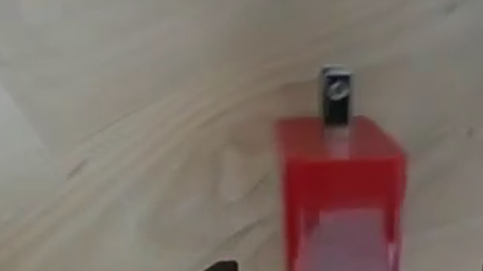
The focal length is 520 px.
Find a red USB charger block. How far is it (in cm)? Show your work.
Pixel: (344, 159)
Endpoints: (284, 222), (399, 216)
Span in the image = sqrt((399 - 284)^2 + (222 - 216)^2) = 115 px
True span: about 2.4 cm
Distance = focal length * true span / span in the image = 520 * 2.4 / 115 = 10.9 cm
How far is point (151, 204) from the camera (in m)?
0.15
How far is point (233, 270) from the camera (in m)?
0.10
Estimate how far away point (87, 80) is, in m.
0.14
